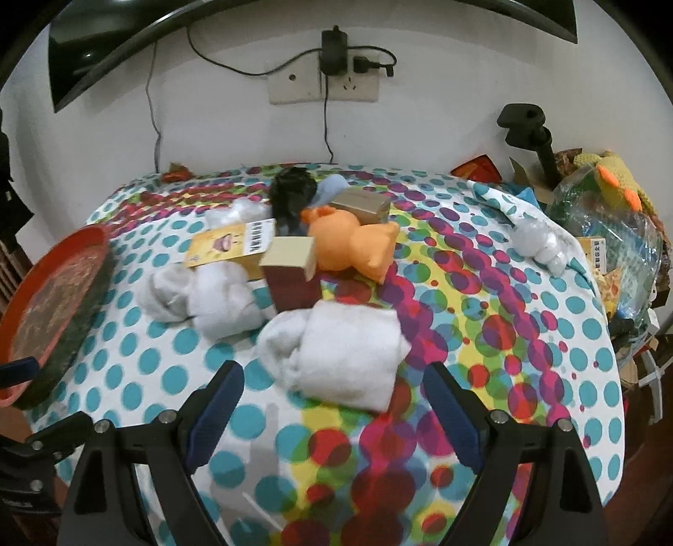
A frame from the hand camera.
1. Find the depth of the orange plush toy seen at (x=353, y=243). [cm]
19.2 centimeters
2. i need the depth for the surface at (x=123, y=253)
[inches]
10.7 inches
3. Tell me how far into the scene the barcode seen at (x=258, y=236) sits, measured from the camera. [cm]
21.8 centimeters
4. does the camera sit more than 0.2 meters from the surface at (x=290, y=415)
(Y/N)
N
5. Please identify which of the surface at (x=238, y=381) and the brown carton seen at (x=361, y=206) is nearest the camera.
The surface at (x=238, y=381)
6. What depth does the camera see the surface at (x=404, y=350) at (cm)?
13.4 centimeters
